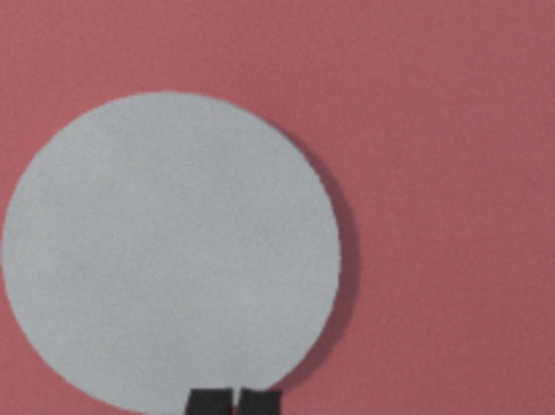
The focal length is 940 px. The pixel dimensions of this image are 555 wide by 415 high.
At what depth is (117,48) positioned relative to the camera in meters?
0.23

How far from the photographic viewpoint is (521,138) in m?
0.24

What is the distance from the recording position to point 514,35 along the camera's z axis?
23.0 cm

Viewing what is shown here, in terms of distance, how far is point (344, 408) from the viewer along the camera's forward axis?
0.26 meters

